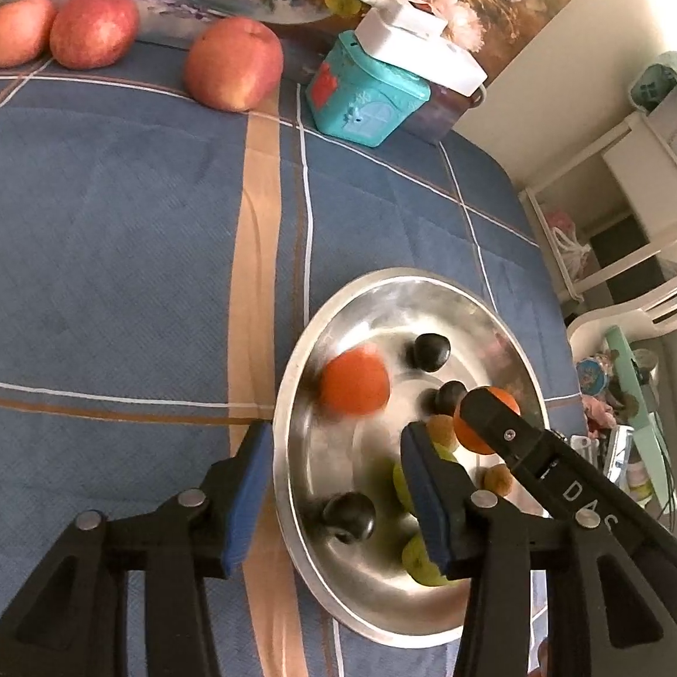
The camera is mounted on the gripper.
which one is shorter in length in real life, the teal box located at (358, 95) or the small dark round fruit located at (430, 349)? small dark round fruit
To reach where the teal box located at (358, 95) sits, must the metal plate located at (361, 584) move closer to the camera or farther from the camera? farther
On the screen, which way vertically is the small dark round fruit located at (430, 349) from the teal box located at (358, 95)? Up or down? down
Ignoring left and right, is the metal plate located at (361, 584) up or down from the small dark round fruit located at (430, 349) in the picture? down
